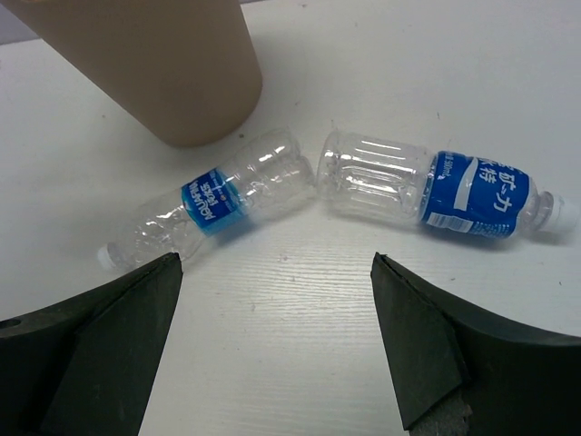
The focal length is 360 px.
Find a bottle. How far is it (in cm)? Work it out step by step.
Position in the image: (369, 177)
Edge pixels: (442, 227), (456, 153)
Size in pixels = √((456 - 442)² + (227 - 153)²) = 75 px
Actual size ≈ 6.1 cm
Distance from the camera = focal length × actual size / size in pixels = 360 × 6.1 / 75 = 29.3 cm
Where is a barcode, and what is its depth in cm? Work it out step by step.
Position in the image: (437, 220)
Edge pixels: (428, 218), (470, 227)
Size in pixels = √((470 - 428)² + (227 - 218)²) = 43 px
Actual size ≈ 3.3 cm
Distance from the camera = focal length × actual size / size in pixels = 360 × 3.3 / 43 = 27.6 cm
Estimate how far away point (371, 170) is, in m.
0.31
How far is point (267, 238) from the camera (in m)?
0.36
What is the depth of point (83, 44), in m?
0.27
